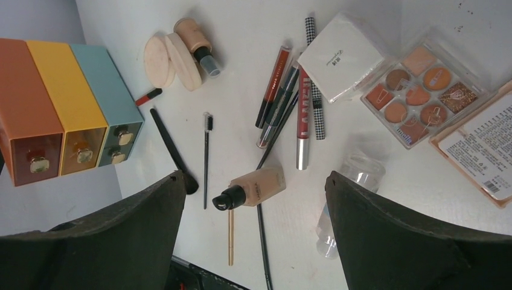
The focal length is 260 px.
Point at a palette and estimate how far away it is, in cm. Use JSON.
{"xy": [427, 92], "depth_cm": 21.2}
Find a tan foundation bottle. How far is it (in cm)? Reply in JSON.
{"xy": [260, 184], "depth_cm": 30.7}
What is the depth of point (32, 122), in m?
0.43
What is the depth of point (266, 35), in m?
0.31
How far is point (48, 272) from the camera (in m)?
0.05
